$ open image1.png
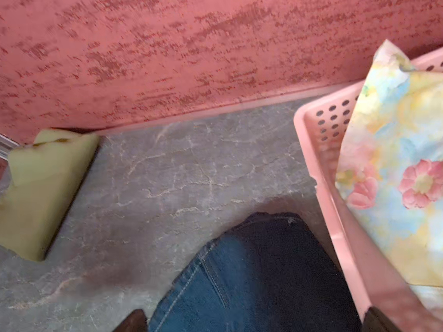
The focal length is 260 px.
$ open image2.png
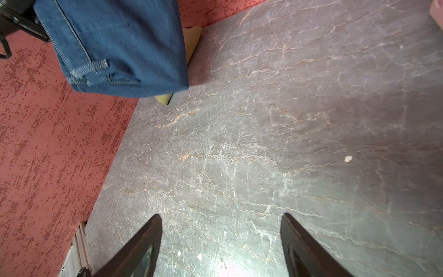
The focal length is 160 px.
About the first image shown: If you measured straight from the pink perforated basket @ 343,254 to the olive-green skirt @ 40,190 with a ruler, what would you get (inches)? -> 21.3
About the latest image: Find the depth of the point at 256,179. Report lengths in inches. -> 8.9
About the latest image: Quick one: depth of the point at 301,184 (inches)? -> 7.5
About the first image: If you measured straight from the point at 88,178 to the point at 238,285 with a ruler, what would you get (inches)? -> 15.7
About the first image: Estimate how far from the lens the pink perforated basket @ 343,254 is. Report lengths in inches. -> 7.6
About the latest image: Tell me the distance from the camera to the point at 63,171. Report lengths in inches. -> 21.1
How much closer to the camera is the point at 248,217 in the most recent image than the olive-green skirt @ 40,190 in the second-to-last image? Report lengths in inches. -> 12.1
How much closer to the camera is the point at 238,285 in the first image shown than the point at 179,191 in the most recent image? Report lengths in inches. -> 3.2
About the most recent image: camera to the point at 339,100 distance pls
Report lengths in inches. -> 7.6
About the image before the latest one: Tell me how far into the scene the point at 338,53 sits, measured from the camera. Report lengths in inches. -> 14.0
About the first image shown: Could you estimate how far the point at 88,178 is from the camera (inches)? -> 20.7
